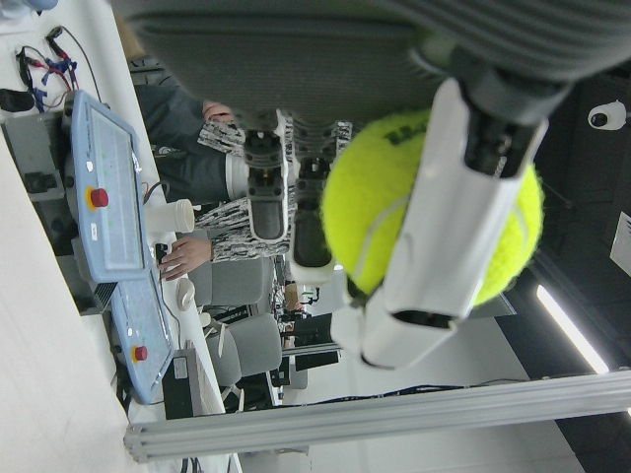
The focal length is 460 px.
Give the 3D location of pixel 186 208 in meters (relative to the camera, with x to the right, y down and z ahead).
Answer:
(-0.337, -0.068, 1.179)

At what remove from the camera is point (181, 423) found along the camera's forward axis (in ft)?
2.38

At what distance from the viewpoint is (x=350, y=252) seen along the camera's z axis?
0.10 meters

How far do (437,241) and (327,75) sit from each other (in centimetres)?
3.7

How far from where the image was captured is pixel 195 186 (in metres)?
1.49

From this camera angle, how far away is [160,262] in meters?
1.21

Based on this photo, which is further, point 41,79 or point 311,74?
point 41,79

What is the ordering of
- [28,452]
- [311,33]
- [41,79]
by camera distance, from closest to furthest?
1. [311,33]
2. [28,452]
3. [41,79]

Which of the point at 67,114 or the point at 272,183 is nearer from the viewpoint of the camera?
the point at 272,183

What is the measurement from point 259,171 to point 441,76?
0.345 feet

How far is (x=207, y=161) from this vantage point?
58.40 inches

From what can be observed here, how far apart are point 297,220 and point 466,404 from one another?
0.63 metres

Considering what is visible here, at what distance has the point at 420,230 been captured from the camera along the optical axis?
0.268 ft

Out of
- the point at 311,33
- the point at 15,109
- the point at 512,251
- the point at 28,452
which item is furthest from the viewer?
the point at 15,109

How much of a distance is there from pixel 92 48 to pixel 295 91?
1.11 m

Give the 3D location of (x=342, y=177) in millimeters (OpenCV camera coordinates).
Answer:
(6, -13, 102)

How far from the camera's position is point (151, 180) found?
1253 millimetres

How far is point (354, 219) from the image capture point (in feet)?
0.33

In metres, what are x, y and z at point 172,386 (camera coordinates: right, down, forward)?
(-0.353, 0.371, 1.110)

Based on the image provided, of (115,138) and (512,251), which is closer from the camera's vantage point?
(512,251)

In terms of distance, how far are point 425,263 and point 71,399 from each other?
641 millimetres

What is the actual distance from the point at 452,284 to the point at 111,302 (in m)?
0.83

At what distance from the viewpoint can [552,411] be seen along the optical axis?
27.34 inches
